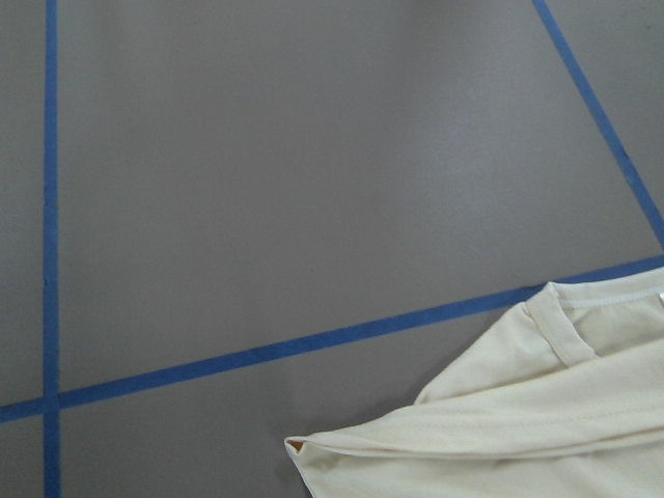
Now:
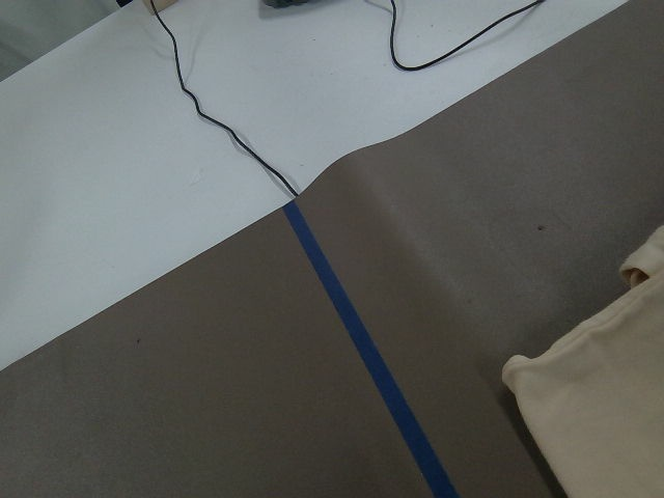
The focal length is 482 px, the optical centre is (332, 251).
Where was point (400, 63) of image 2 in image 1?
out of view
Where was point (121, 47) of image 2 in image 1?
out of view
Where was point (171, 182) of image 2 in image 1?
out of view
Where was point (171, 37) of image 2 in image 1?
out of view
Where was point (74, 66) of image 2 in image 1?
out of view
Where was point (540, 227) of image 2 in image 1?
[195, 21]
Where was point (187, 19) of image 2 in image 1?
out of view
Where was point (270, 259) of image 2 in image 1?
out of view
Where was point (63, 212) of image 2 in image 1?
out of view
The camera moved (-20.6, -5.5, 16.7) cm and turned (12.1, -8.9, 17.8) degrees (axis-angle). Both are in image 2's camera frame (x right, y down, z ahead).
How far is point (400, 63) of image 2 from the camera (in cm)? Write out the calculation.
Same point in image 1: out of view, so can't triangulate
Depth by eye ≈ 53.8 cm
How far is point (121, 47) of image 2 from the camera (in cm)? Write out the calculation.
Same point in image 1: out of view, so can't triangulate
Depth by eye ≈ 75.8 cm
